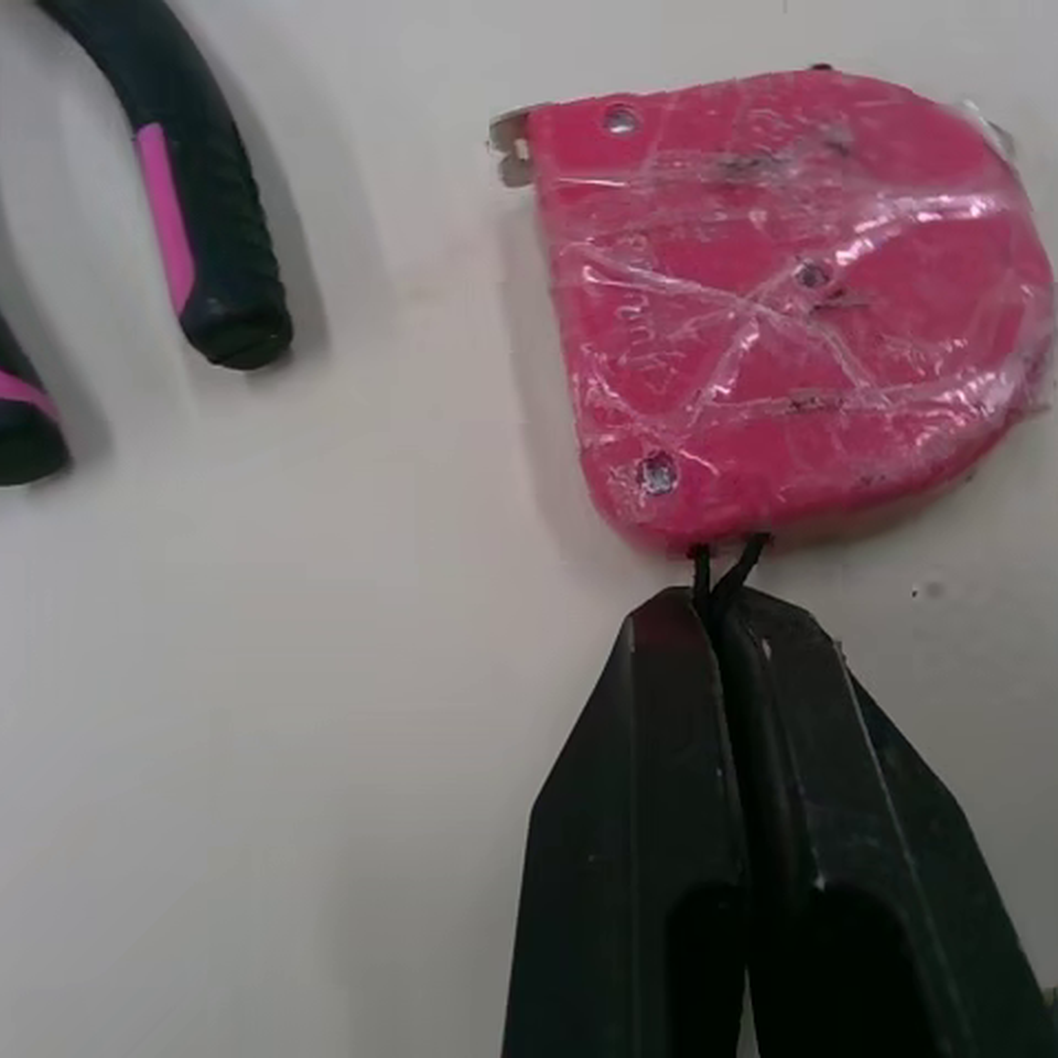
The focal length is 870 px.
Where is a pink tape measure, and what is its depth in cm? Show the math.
Position in the image: (803, 292)
Opposite edges: (564, 346), (1032, 219)
Size in pixels = √((1032 - 564)² + (346 - 219)²) = 485 px
Real size ≈ 5.8 cm
Depth = focal length · real size / size in pixels = 870 · 5.8 / 485 = 10.4 cm
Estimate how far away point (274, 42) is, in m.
0.129
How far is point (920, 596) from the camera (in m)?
0.103
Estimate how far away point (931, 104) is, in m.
0.107
